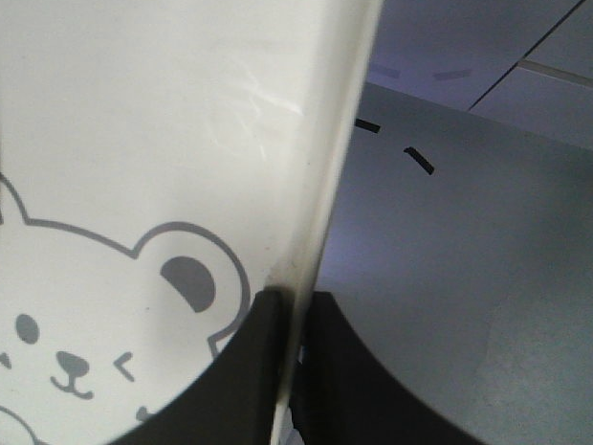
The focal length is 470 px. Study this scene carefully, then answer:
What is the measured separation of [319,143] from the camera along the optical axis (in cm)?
11.8

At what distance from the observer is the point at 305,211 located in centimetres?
12.1

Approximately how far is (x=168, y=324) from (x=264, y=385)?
71 millimetres

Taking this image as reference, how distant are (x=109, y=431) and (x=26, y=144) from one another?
95 mm

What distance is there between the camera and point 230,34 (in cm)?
11.4

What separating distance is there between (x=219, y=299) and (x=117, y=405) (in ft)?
0.181

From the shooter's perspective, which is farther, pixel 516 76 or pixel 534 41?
pixel 516 76

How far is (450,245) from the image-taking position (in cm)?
110.2

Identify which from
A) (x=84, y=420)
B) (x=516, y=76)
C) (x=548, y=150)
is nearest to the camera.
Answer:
(x=84, y=420)

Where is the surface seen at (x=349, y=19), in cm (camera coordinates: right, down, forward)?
(1.3, -4.8, 11.1)

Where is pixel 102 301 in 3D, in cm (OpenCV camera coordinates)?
(-5.8, 2.4, 14.3)

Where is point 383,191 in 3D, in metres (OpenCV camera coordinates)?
(0.205, -0.073, 1.117)

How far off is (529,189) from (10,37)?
1.116 meters

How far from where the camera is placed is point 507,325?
1.086m

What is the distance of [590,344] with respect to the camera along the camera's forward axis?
3.465 feet

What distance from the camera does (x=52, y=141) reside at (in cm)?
13.3

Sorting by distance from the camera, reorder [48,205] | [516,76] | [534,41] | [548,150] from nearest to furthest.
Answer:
[48,205]
[534,41]
[516,76]
[548,150]

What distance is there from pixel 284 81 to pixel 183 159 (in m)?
0.034

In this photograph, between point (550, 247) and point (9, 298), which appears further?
point (550, 247)

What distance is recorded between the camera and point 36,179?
13.7 centimetres

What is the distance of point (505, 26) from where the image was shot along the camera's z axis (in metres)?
0.538

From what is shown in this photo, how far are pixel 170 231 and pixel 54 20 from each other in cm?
6.1

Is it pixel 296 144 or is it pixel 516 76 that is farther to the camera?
pixel 516 76
